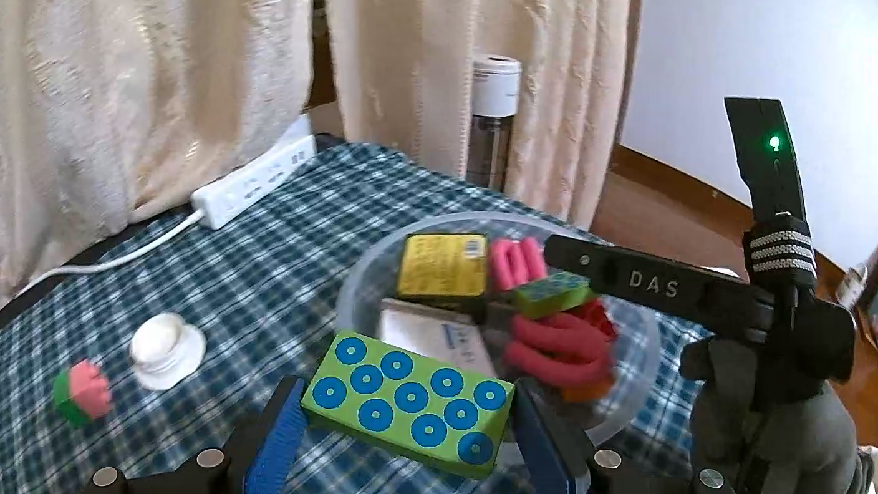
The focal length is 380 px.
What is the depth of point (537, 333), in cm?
23.7
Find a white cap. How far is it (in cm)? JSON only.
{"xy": [166, 350], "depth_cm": 23.5}
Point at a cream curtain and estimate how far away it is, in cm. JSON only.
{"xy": [157, 14], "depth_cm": 28.8}
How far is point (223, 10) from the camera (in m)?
0.30
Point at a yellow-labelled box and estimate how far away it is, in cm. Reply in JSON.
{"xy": [444, 266], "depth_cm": 27.0}
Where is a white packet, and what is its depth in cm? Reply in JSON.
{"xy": [438, 341], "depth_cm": 21.7}
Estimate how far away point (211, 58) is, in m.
0.35
